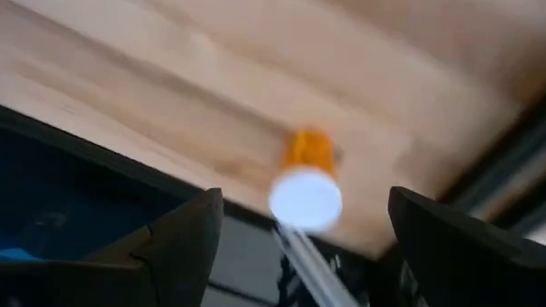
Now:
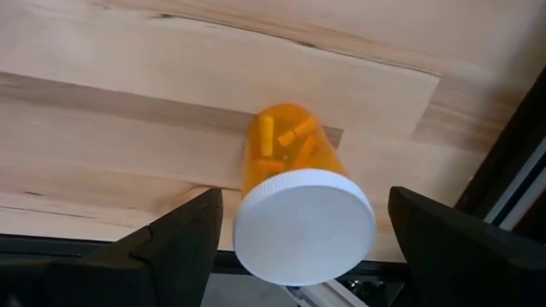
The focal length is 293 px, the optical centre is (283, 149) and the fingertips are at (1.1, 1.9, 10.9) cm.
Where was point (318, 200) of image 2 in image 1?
[316, 187]
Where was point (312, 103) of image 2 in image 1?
[330, 131]
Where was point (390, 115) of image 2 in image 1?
[377, 152]
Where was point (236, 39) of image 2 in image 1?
[295, 84]
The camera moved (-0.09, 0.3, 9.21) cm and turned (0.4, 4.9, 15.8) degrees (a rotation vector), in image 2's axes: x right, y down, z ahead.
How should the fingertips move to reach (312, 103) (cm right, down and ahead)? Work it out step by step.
In image 1: (330, 131)
Lens distortion: small
With the camera's turn undone = (330, 131) rotated by (-0.4, -4.9, -15.8) degrees = (299, 125)
Shift in y = 125 - 103 = 22 px
Pixels from centre = 125 - 149 = -24 px
Depth = (focal length * move down - pixels from centre * move ahead) / shift = (293 * 0.3 - (-24) * 9.21) / 22 = (87.9 - (-221.04)) / 22 = 308.94 / 22 = 14.0 cm
Right of the camera = (x - centre x) * depth / focal length = (312 - 283) * 14.0 / 293 = 1.4 cm
Down from the camera = (y - centre y) * depth / focal length = (103 - 149) * 14.0 / 293 = -2.2 cm
From the fingertips = (right, down, depth) - fingertips = (1.4, -2.2, 14.0) - (1.1, 1.9, 10.9) = (0.3, -4.1, 3.1) cm
Between the fingers? no
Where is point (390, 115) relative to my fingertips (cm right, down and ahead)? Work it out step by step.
In image 1: (377, 152)
Lens distortion: small
With the camera's turn undone = (377, 152) rotated by (-0.4, -4.9, -15.8) degrees = (348, 132)
Shift in x = 348 - 390 = -42 px
Pixels from centre = 348 - 283 = 65 px
Depth = (focal length * move right - pixels from centre * move ahead) / shift = (293 * (-0.09) - 65 * 9.21) / (-42) = (-26.37 - 598.65) / (-42) = -625.02 / (-42) = 14.9 cm
Right of the camera = (x - centre x) * depth / focal length = (390 - 283) * 14.9 / 293 = 5.4 cm
Down from the camera = (y - centre y) * depth / focal length = (115 - 149) * 14.9 / 293 = -1.7 cm
From the fingertips = (right, down, depth) - fingertips = (5.4, -1.7, 14.9) - (1.1, 1.9, 10.9) = (4.3, -3.6, 4.0) cm
Between the fingers? no
